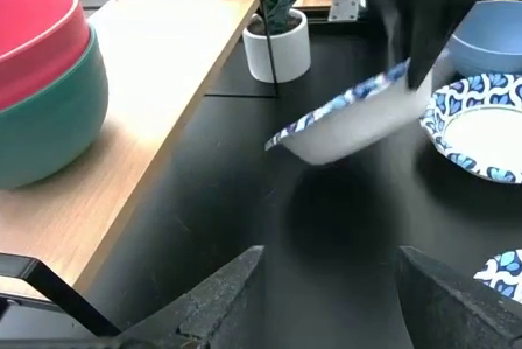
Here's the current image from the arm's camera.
If this image were split down the middle into two tiles, which tile would lack the part of the pink bowl located at (8, 39), left or right? Right
If a marble started at the patterned bowl located at (516, 127) and rolled straight toward the left edge of the photo, would it cross the photo's centre line? Yes
